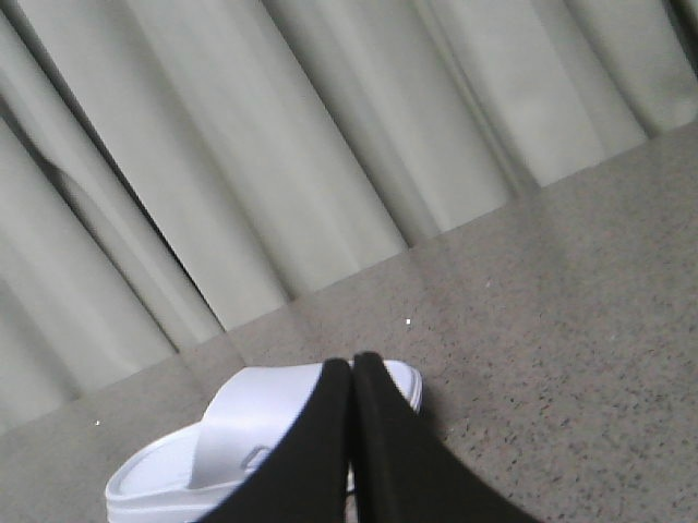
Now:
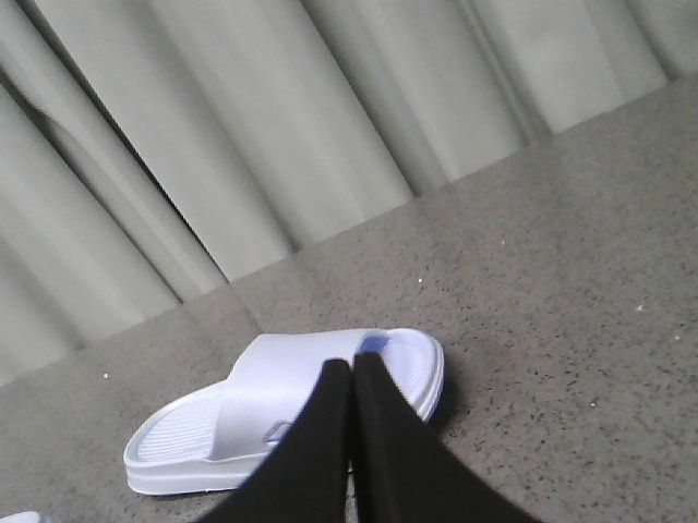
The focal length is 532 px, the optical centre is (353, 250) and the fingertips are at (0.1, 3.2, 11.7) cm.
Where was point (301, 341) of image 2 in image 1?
[284, 372]
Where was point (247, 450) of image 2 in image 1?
[225, 477]
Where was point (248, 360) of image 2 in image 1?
[230, 390]
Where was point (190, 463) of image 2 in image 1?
[170, 494]
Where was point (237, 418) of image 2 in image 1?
[216, 445]
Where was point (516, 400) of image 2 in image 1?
[491, 425]
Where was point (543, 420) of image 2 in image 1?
[516, 442]
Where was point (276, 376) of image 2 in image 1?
[257, 404]
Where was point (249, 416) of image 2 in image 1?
[228, 443]
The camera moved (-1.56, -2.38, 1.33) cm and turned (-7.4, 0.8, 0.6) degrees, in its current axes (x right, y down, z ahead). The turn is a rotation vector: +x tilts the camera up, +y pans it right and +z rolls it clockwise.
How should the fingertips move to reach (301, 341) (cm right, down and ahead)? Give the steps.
Match in image 1: (284, 372)
Lens distortion: small
Without the rotation = (284, 372) rotated by (7.4, -0.8, -0.6) degrees = (279, 302)
Disparity in y = 302 - 341 = -39 px
Pixels from centre = 302 - 250 = 52 px
Depth = (focal length · move down - pixels from centre · move ahead) / disparity = (532 · (-2.38) - 52 · 1.33) / (-39) = (-1266.16 - 69.16) / (-39) = -1335.32 / (-39) = 34.2 cm
Right of the camera = (x - centre x) · depth / focal length = (301 - 353) · 34.2 / 532 = -3.3 cm
Down from the camera = (y - centre y) · depth / focal length = (341 - 250) · 34.2 / 532 = 5.9 cm
Offset = (right, down, depth) - fingertips = (-3.3, 5.9, 34.2) - (0.1, 3.2, 11.7) = (-3.4, 2.7, 22.5) cm
Would the fingertips close on that exact spot? no
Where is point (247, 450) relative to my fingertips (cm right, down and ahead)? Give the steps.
Match in image 1: (225, 477)
Lens distortion: small
Without the rotation = (225, 477) rotated by (7.4, -0.8, -0.6) degrees = (225, 402)
Disparity in y = 402 - 450 = -48 px
Pixels from centre = 402 - 250 = 152 px
Depth = (focal length · move down - pixels from centre · move ahead) / disparity = (532 · (-2.38) - 152 · 1.33) / (-48) = (-1266.16 - 202.16) / (-48) = -1468.32 / (-48) = 30.6 cm
Right of the camera = (x - centre x) · depth / focal length = (247 - 353) · 30.6 / 532 = -6.1 cm
Down from the camera = (y - centre y) · depth / focal length = (450 - 250) · 30.6 / 532 = 11.5 cm
Offset = (right, down, depth) - fingertips = (-6.1, 11.5, 30.6) - (0.1, 3.2, 11.7) = (-6.2, 8.3, 18.9) cm
Would the fingertips close on that exact spot? no
